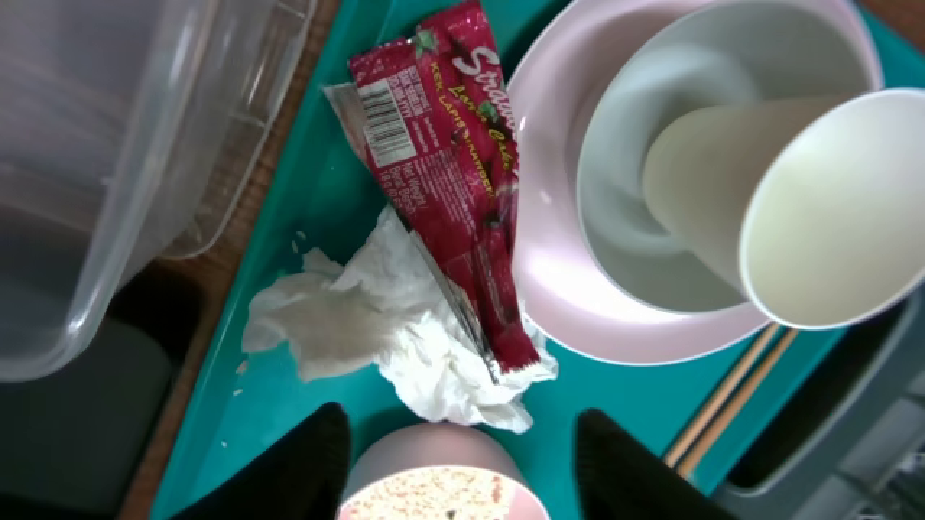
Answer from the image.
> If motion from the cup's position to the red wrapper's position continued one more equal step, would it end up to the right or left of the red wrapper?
left
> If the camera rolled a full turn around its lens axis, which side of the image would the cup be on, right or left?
right
